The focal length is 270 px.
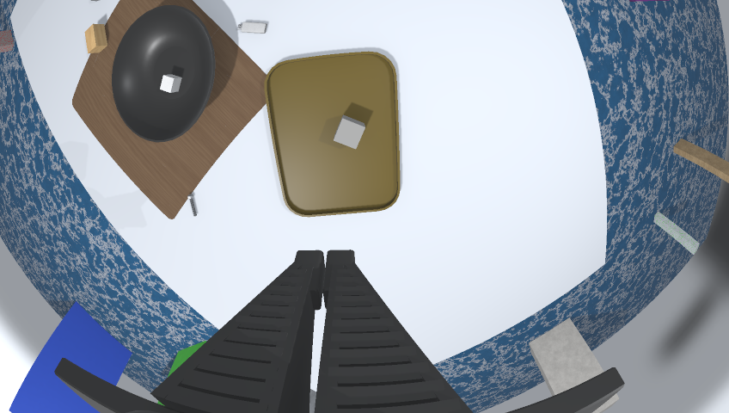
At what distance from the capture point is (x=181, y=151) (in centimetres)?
35.9

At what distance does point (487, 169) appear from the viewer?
0.403 m

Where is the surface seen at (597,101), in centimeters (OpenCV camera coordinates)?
(130.8, -59.2, 106.2)

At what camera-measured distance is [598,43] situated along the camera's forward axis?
907 mm

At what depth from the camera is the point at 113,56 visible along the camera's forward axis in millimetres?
267

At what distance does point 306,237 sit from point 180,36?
377 millimetres

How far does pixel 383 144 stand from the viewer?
1.228ft

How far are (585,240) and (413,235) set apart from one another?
443 mm

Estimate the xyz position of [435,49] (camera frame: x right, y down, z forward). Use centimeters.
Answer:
(9.5, -21.1, 31.8)

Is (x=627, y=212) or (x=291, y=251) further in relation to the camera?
(x=627, y=212)

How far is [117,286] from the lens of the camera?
150.7cm

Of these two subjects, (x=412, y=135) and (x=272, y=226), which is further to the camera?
(x=272, y=226)

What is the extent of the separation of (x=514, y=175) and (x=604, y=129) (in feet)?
4.746

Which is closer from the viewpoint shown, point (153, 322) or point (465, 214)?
point (465, 214)

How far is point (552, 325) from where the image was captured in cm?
197.7

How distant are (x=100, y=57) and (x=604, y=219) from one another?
1.088 meters

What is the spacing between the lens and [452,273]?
49.8 cm
